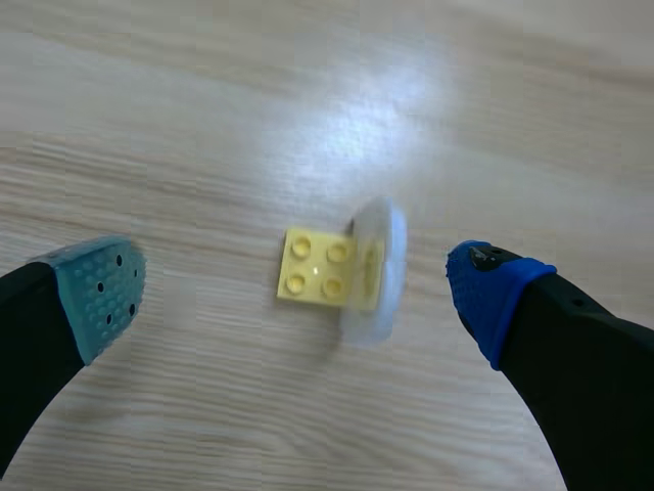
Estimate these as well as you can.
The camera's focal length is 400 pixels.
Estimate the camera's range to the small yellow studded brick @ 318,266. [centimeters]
Roughly 18.7 centimeters.
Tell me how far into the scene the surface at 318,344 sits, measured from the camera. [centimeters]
Its depth is about 20.0 centimeters.
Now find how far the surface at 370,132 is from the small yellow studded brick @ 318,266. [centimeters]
Roughly 7.9 centimeters in a straight line.
